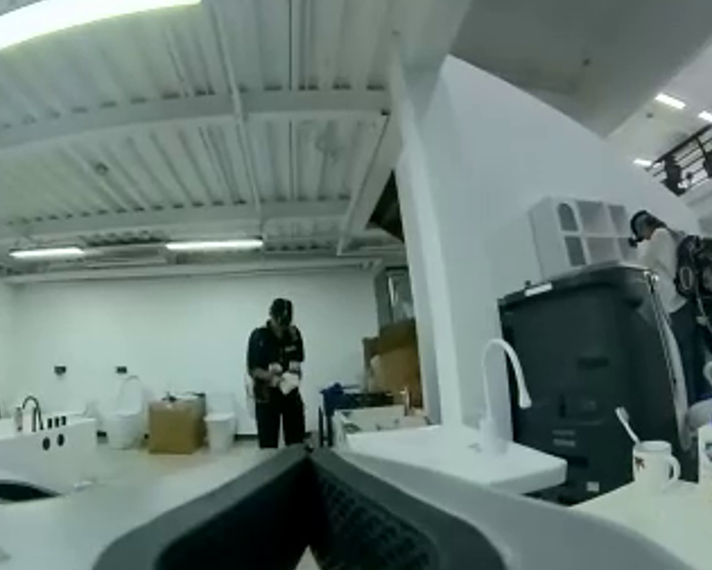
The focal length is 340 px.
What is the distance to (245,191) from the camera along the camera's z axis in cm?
327.0

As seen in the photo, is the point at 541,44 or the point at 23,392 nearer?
the point at 23,392

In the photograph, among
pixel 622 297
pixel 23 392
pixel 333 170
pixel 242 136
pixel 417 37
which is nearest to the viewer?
pixel 622 297

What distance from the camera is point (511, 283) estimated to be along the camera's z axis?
8.046ft

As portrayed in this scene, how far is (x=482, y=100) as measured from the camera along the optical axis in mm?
2842

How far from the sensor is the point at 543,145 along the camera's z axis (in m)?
2.85

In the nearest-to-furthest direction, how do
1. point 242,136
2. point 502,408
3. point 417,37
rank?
point 502,408
point 417,37
point 242,136

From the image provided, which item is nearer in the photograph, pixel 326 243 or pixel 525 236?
pixel 525 236

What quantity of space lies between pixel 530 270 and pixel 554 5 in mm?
4368

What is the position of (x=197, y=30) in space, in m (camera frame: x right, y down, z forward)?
(-0.817, -1.387, 1.469)

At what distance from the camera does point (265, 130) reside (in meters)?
2.42

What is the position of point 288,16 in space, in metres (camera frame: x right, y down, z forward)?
(-0.322, -1.422, 1.513)

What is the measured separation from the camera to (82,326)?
157.95 inches

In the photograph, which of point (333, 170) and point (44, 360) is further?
point (44, 360)

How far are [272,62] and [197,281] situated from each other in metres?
3.45

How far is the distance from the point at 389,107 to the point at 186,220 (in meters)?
2.50

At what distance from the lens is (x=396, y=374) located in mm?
2436

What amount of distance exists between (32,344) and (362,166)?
530.1 cm

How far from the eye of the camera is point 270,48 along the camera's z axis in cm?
169.6

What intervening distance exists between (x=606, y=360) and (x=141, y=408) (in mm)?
5026

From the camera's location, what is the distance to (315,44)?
1.73m

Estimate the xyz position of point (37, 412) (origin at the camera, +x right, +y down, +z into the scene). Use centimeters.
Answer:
(-244.8, 102.2, 190.6)

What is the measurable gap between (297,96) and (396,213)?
5.891ft
